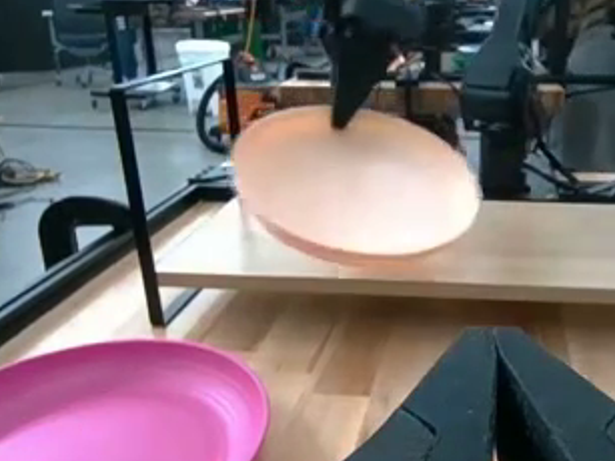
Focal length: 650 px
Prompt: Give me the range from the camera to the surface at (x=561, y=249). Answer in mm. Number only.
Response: 505

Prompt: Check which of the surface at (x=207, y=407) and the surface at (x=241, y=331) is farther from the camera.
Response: surface at (x=241, y=331)

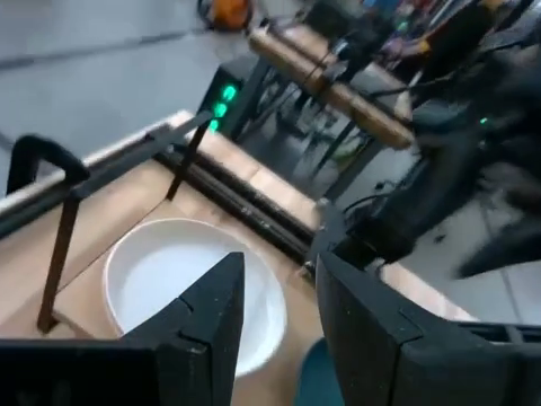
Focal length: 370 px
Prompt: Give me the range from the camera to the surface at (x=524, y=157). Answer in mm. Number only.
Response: 245

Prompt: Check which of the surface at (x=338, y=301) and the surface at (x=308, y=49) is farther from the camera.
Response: surface at (x=308, y=49)

